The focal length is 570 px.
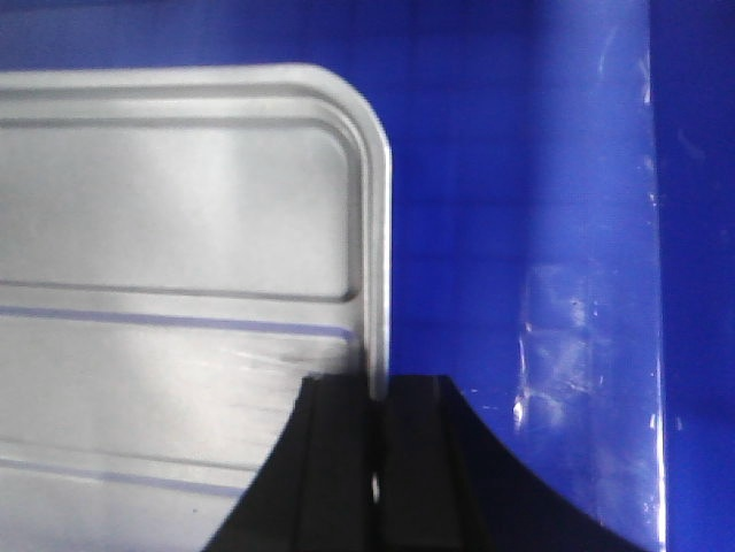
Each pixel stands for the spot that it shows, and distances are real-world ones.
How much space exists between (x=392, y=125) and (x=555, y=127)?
7.8 centimetres

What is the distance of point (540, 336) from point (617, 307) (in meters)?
0.037

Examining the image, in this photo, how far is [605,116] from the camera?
0.269 m

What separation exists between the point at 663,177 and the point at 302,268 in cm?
20.1

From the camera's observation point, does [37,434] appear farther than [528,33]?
No

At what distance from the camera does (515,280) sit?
10.48 inches

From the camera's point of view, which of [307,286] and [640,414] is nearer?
[307,286]

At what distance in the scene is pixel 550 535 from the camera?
0.069 meters

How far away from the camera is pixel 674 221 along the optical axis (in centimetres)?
25.9

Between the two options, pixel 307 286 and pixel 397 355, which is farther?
pixel 397 355

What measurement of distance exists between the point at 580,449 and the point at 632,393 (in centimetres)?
3.4

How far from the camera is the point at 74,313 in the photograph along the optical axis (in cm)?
14.9

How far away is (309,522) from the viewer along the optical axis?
7.6cm

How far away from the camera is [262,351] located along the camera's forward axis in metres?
0.139

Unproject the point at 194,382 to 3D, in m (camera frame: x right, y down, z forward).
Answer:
(-0.044, 0.032, 0.145)

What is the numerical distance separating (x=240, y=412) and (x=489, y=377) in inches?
5.80

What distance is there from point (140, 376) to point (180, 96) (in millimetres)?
71

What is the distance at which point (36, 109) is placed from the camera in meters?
0.139

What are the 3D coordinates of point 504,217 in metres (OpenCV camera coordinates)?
(0.066, -0.019, 0.271)

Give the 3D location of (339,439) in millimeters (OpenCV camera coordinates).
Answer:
(-5, 30, 94)

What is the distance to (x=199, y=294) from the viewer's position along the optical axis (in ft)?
0.464
